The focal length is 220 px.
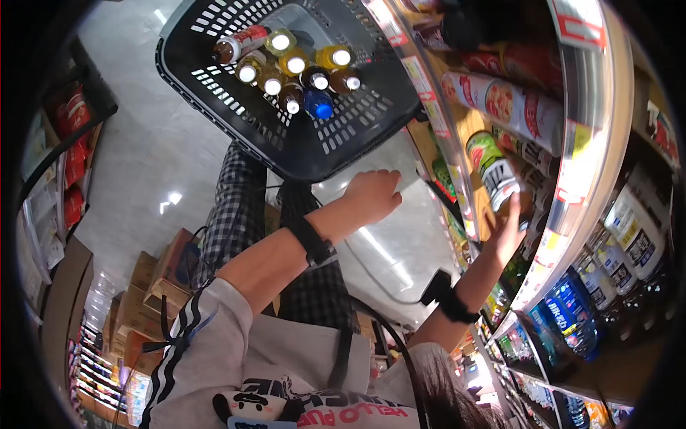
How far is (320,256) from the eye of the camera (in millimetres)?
257

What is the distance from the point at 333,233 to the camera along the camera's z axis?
253mm

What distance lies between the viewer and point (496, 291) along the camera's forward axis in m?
0.781

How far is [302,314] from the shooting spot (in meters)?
0.418

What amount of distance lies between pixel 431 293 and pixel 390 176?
8.22 inches

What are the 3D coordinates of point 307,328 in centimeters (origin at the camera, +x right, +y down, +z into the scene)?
(-7.8, 18.0, 34.6)

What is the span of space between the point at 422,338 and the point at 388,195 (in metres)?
0.245

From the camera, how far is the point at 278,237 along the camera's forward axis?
237 millimetres

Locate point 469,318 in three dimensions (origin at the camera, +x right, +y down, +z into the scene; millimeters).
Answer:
(197, 156, 305)

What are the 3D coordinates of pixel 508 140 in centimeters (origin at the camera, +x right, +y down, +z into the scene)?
(33.2, -17.8, 35.3)

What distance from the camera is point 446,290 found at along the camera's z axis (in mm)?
344

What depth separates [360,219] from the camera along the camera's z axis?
10.69 inches

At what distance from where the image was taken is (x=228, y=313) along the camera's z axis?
0.581 feet

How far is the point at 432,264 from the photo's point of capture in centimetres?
166.1
